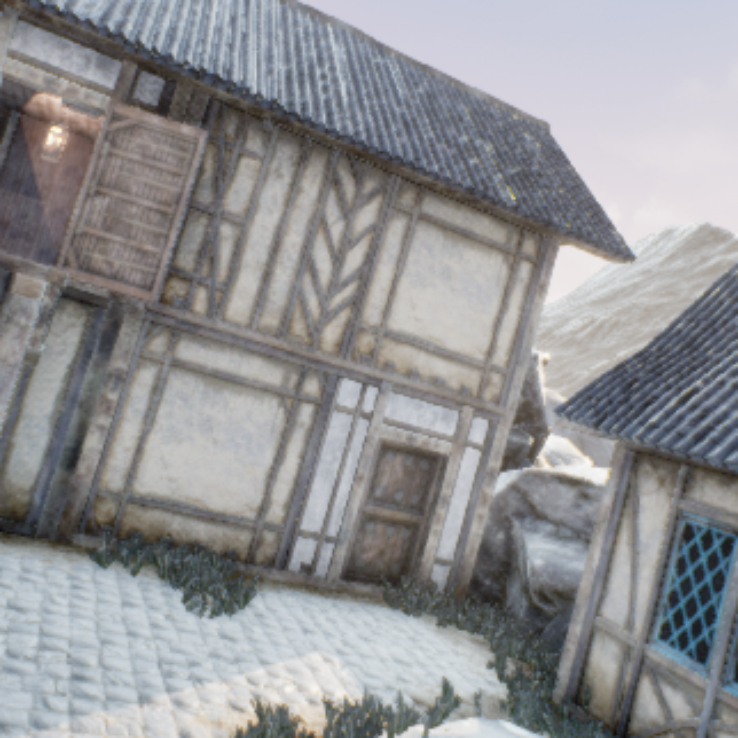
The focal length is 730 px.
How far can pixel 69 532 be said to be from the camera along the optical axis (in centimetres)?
901

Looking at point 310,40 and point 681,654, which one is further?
point 310,40

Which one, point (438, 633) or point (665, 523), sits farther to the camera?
point (438, 633)

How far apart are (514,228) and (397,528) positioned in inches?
189

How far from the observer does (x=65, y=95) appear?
8.55m

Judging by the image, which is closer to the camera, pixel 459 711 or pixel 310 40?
pixel 459 711

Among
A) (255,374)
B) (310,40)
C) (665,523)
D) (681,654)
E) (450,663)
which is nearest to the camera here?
(681,654)

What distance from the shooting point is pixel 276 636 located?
7950 mm

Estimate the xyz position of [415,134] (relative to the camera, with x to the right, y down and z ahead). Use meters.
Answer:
(0.69, -3.49, 10.65)

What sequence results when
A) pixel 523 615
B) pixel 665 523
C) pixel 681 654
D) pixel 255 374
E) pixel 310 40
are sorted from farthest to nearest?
pixel 310 40
pixel 523 615
pixel 255 374
pixel 665 523
pixel 681 654

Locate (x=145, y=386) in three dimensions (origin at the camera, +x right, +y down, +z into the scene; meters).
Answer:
(-2.80, 0.19, 9.21)

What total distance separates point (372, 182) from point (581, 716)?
6953mm

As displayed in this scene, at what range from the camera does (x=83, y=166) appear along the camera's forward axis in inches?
534

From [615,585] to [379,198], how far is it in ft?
18.9

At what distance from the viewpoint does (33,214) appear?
13.3 meters

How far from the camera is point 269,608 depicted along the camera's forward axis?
345 inches

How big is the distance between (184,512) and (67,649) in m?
3.30

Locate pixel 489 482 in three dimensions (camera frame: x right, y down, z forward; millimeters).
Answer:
(1817, 1680, 11208)

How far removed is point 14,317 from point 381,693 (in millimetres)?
4999

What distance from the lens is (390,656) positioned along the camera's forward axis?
8.35 meters

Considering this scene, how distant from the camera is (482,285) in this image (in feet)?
35.8

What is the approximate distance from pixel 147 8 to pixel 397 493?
24.2 feet

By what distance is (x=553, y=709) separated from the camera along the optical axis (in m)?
7.69
